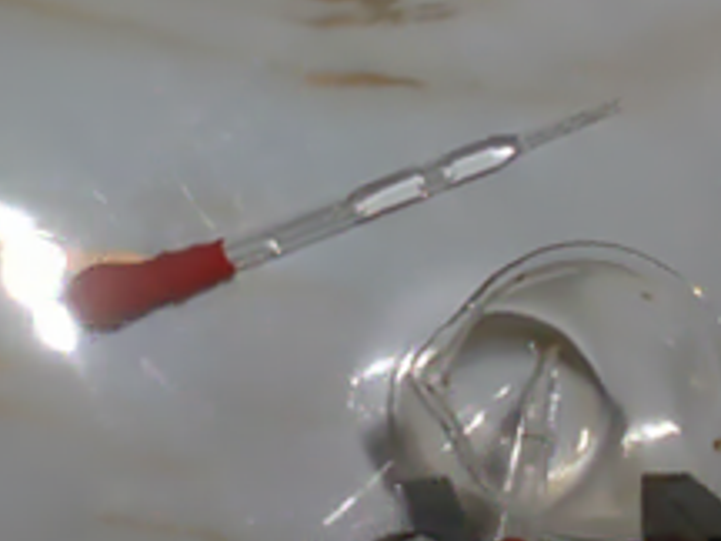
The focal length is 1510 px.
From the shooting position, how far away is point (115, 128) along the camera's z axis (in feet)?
1.150

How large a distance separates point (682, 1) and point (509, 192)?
0.224 ft

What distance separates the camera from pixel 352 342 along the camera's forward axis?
1.158 ft

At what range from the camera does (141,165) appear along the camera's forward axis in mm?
350

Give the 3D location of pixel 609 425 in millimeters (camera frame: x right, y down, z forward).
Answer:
(58, 36, 358)

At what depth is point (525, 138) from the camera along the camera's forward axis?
0.368 meters

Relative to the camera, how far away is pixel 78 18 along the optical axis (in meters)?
0.353

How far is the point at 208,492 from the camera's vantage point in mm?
342

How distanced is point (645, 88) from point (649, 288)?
0.050m

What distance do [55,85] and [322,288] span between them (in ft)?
0.259

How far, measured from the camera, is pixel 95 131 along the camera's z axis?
1.147 feet

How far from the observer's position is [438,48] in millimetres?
367

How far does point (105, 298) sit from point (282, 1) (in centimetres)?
8.4

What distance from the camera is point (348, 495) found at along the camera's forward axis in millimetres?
348

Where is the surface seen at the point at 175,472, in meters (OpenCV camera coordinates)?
(-0.042, 0.045, 0.342)

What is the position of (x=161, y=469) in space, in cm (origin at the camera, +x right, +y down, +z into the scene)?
(-4.5, 4.5, 34.1)

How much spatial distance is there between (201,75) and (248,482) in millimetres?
96
